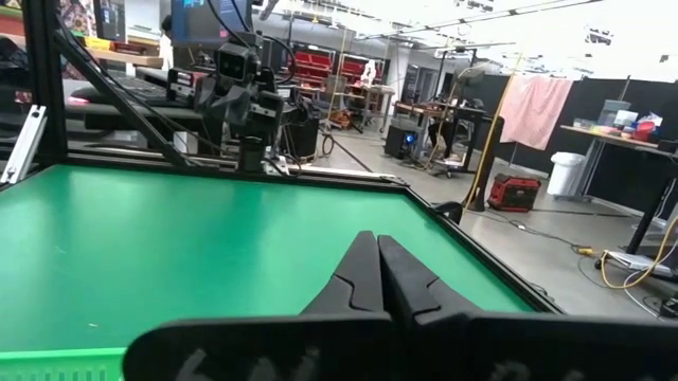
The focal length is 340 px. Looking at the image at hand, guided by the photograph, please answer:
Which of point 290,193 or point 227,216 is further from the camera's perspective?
point 290,193

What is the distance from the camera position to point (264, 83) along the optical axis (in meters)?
0.601

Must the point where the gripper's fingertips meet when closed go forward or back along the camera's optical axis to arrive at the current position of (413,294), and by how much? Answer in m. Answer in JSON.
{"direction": "back", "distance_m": 0.039}

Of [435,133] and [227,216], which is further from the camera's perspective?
[435,133]

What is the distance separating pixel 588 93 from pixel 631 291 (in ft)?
9.900

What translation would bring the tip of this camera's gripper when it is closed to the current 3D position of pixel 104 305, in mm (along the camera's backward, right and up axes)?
(-225, -247, -92)

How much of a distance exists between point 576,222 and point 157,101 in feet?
14.535

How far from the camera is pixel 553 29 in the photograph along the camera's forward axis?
488.8cm

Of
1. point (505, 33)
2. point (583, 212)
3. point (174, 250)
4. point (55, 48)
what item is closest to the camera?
point (174, 250)

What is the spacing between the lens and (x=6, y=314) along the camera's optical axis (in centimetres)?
30.4

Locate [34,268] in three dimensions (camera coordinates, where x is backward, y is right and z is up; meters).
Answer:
(-0.368, -0.336, -0.082)

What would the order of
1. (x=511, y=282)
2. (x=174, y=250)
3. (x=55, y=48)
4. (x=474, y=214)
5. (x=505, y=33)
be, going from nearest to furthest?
1. (x=174, y=250)
2. (x=511, y=282)
3. (x=55, y=48)
4. (x=474, y=214)
5. (x=505, y=33)

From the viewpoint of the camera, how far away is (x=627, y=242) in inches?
142.25

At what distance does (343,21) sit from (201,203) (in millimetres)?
5375

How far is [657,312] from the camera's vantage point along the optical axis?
2.359m

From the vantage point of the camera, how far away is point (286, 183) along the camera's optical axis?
2.572 ft

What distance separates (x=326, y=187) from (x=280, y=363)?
77.1 cm

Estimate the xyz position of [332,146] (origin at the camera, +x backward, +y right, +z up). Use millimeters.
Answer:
(-4663, -177, 624)

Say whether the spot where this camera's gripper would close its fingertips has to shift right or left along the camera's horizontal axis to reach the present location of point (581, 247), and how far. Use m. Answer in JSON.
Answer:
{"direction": "right", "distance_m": 2.248}

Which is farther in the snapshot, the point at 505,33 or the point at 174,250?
the point at 505,33

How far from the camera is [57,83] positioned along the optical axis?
0.626 metres

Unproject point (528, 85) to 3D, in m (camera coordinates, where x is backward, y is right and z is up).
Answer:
(-4.067, 2.175, 1.281)

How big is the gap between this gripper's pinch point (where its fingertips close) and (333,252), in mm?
424

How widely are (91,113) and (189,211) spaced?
0.554m

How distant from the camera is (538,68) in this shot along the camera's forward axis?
16.618ft

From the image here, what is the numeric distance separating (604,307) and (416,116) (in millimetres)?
3551

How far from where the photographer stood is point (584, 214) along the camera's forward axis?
4375mm
